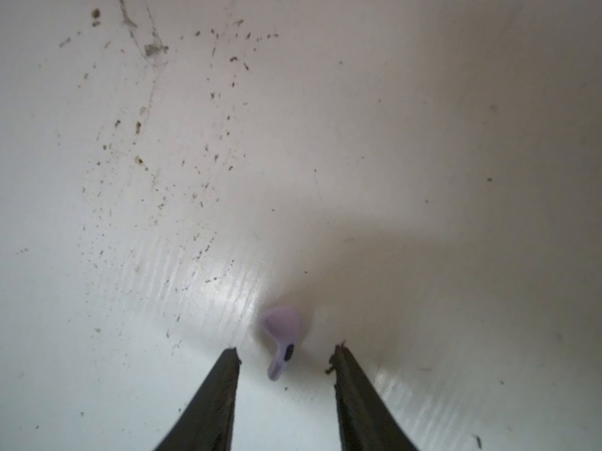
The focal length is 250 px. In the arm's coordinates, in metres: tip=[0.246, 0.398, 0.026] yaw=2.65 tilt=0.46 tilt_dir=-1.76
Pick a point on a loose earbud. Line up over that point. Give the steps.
Loose earbud: at (282, 331)
Going straight down, the gripper lands at: (285, 350)
Error right in the picture ≈ -0.001 m
Error up in the picture ≈ 0.006 m
Picture right, in the arm's axes = (cos(yaw), sin(yaw)) = (cos(2.65), sin(2.65)) = (-0.882, 0.472)
Picture up, in the arm's axes = (-sin(yaw), cos(yaw)) = (-0.472, -0.882)
Move = error right * picture right + error up * picture up = -0.001 * (-0.882, 0.472) + 0.006 * (-0.472, -0.882) = (-0.002, -0.006) m
New position = tip + move = (0.246, 0.398) + (-0.002, -0.006) = (0.244, 0.392) m
Distance to move = sqrt((-0.002)^2 + (-0.006)^2) = 0.006 m
Lined up to begin with (within 0.02 m)? 0.006 < 0.02, so yes
